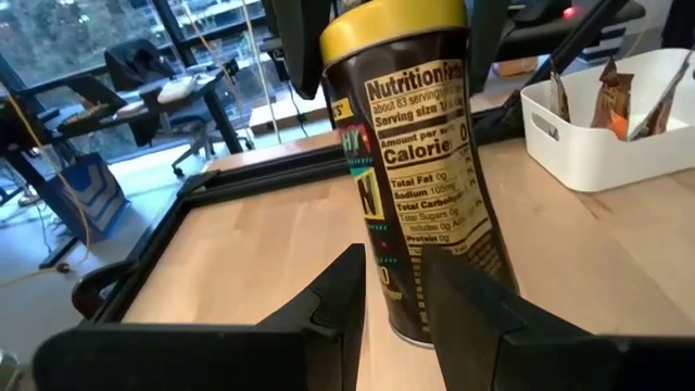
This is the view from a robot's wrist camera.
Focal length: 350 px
- Measure how much further back the surface at (154, 191) is relative to the surface at (265, 204). Report lengths in centimeters. Number only.
= 226.8
- Measure how much further back the surface at (264, 312) is relative to the yellow cap at (396, 26). Report lengths in centimeters. Number only.
= 26.6
- Measure how much further back the surface at (351, 209) is relative to the surface at (317, 295). Report lengths in centimeters. Number only.
= 39.4
